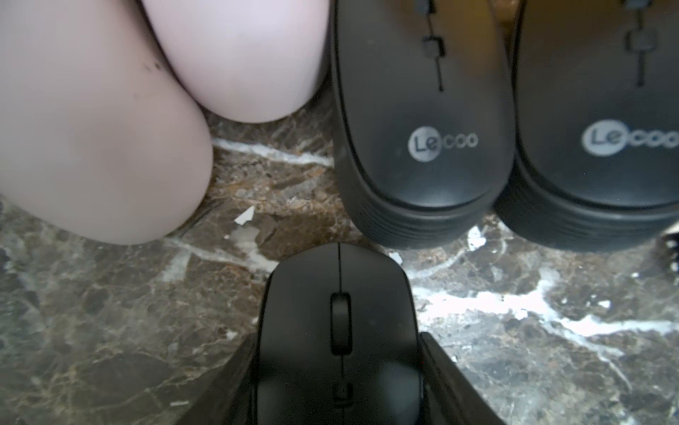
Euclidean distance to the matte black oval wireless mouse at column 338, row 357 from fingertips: 1.9 cm
